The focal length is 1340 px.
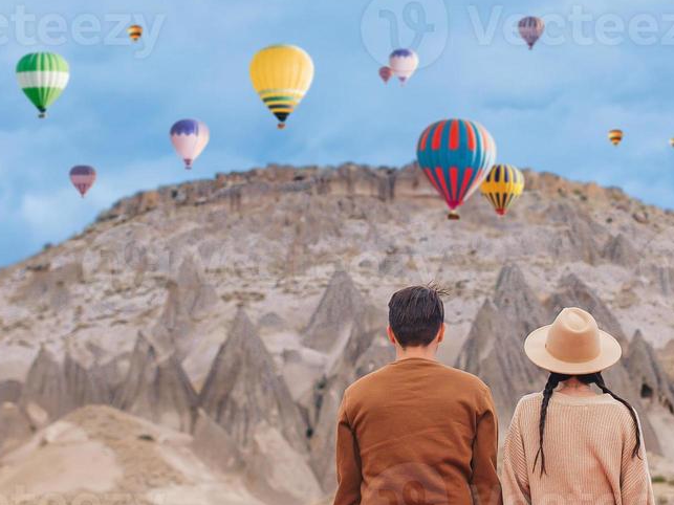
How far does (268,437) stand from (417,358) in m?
46.8

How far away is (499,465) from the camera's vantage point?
590 cm

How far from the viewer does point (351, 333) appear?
234ft

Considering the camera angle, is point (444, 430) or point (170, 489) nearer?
point (444, 430)

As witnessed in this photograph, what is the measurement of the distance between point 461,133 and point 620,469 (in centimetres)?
4699

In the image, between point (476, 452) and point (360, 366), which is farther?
point (360, 366)

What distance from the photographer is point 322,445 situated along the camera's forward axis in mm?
52548

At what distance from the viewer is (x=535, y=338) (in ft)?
18.8

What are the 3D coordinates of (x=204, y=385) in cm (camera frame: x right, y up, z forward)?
(-581, -590, 6029)

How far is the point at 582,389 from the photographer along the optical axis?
5.46 m

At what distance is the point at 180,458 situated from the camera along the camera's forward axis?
4899 cm

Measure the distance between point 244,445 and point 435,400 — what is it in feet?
156

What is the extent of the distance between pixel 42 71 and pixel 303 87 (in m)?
11.5

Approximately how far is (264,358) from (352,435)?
53850 millimetres

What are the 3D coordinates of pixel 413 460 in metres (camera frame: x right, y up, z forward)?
(0.31, -0.84, 5.41)

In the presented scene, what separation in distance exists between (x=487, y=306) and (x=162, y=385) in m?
14.8

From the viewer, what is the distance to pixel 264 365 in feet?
193

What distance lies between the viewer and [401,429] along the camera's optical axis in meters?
5.44

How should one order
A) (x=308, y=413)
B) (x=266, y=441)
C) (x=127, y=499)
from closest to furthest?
(x=127, y=499)
(x=266, y=441)
(x=308, y=413)

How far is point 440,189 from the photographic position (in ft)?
173

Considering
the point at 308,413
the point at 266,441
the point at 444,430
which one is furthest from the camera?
the point at 308,413

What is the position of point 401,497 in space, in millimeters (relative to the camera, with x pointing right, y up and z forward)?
(263, -992, 5412)
